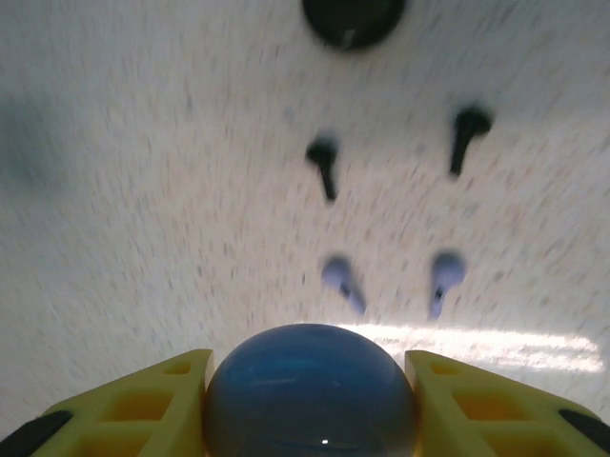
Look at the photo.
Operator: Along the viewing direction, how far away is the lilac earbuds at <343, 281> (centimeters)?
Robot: I'd estimate 20.2 centimeters.
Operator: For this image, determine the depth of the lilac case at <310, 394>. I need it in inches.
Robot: The lilac case at <310, 394> sits about 2.9 inches away.
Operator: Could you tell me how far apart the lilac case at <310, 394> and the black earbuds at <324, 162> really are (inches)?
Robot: I get 5.4 inches.
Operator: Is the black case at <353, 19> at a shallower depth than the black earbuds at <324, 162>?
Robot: Yes
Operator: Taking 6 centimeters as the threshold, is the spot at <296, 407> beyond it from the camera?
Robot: Yes
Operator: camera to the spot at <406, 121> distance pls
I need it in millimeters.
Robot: Maybe 184 millimeters.
